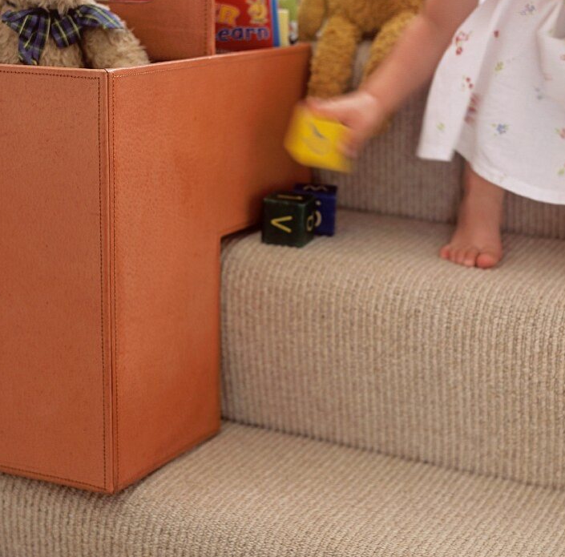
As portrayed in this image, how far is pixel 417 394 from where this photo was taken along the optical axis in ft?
3.70

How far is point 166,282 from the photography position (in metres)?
1.10

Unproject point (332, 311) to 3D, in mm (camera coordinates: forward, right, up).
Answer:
(1152, 55, -36)

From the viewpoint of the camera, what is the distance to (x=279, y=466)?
1138mm

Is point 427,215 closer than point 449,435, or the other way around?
point 449,435

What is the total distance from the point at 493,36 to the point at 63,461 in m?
0.68

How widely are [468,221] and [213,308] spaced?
0.32 metres

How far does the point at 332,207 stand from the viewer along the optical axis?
1281 mm

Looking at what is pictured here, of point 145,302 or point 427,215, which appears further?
point 427,215

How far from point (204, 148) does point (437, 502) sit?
45cm

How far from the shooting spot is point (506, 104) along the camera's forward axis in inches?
47.9

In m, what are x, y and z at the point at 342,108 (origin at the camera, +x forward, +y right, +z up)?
(1.22, 0.07, 0.20)

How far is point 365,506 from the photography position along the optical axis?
1.05 metres

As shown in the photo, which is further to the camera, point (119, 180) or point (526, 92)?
point (526, 92)

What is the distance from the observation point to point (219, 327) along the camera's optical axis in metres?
1.22

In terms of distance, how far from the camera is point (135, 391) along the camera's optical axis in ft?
3.53

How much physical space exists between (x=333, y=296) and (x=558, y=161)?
1.00 ft

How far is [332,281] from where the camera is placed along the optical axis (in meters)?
1.16

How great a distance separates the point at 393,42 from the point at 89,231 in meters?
0.53

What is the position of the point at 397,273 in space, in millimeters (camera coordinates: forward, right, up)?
(1153, 126, 5)

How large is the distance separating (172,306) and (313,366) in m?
0.18
